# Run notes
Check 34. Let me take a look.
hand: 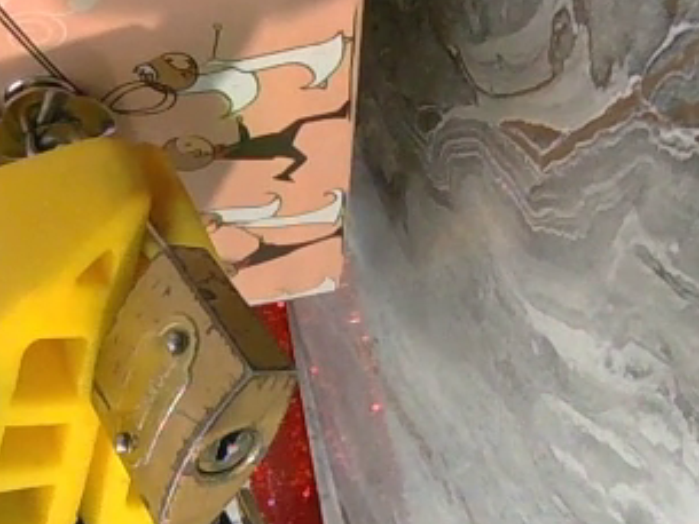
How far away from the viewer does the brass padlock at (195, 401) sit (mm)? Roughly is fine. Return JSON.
{"result_mm": 112}
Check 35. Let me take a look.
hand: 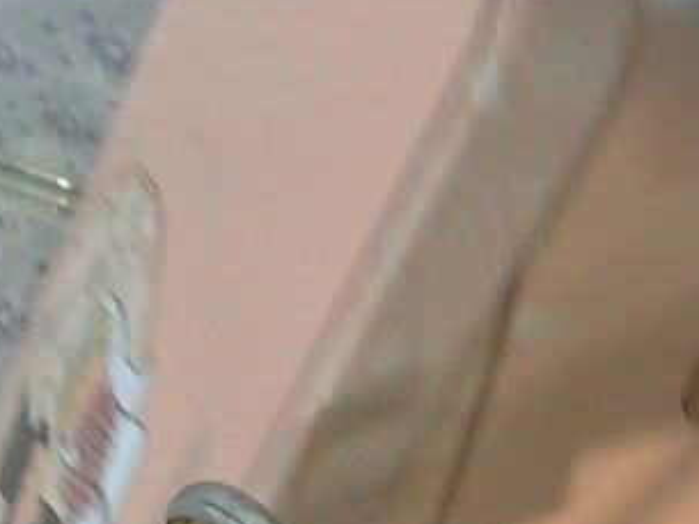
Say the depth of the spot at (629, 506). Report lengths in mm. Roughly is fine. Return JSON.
{"result_mm": 118}
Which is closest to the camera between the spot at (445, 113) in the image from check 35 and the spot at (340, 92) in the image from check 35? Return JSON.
{"result": "spot at (445, 113) in the image from check 35"}
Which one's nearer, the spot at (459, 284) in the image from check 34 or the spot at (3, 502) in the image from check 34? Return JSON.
{"result": "spot at (3, 502) in the image from check 34"}
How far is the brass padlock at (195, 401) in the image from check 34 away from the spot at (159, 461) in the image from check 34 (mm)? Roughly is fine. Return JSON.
{"result_mm": 11}
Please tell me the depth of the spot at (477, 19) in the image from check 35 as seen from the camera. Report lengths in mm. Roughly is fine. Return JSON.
{"result_mm": 91}
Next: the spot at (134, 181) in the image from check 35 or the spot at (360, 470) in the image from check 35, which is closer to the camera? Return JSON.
{"result": "spot at (360, 470) in the image from check 35"}
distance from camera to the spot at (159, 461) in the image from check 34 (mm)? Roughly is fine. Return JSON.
{"result_mm": 115}
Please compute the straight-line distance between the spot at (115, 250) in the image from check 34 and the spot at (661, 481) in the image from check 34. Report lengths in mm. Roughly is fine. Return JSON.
{"result_mm": 82}
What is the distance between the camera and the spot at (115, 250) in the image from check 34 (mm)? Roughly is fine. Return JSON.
{"result_mm": 121}
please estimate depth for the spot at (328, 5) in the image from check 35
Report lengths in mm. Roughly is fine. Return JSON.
{"result_mm": 129}
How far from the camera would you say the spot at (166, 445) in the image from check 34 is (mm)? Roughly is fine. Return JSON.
{"result_mm": 114}
